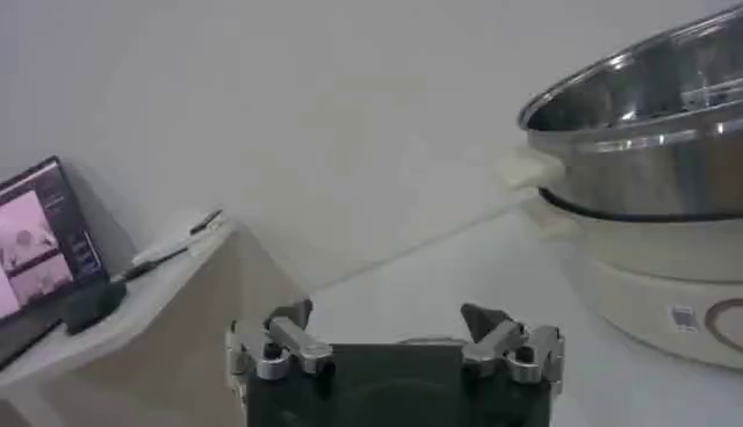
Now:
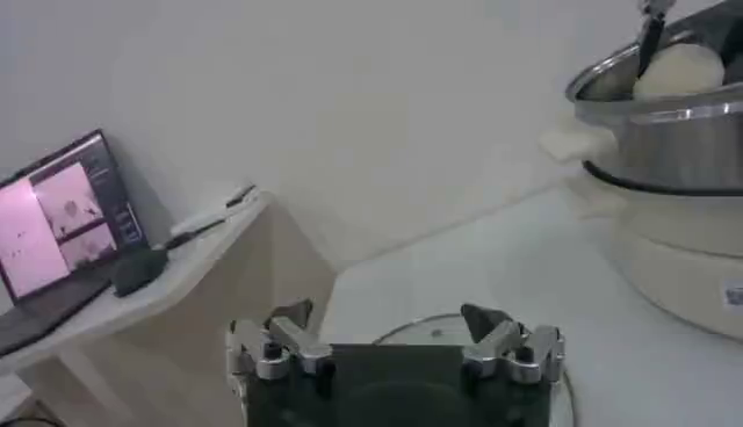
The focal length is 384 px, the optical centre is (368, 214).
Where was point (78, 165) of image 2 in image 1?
[32, 193]
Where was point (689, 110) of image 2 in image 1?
[629, 141]
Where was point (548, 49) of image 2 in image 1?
[507, 75]
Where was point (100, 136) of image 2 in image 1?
[55, 163]
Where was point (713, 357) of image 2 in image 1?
[666, 377]
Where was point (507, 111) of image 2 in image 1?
[471, 135]
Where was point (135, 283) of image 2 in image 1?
[87, 320]
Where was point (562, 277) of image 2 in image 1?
[526, 299]
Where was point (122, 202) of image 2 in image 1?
[79, 231]
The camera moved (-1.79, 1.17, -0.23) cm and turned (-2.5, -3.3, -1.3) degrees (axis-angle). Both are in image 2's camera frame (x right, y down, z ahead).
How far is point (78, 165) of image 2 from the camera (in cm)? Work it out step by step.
Same point in image 1: (32, 193)
Lens distortion: small
Without the rotation = (32, 193) rotated by (2.5, 3.3, 1.3) degrees = (69, 170)
Parallax in x = 69 − 78 = -9 px, too small to triangulate
Depth ≈ 75.4 cm
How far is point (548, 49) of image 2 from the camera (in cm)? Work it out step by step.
Same point in image 1: (507, 75)
Lens distortion: small
Without the rotation = (507, 75) rotated by (2.5, 3.3, 1.3) degrees = (539, 56)
Parallax in x = 539 − 548 = -9 px, too small to triangulate
Depth ≈ 61.3 cm
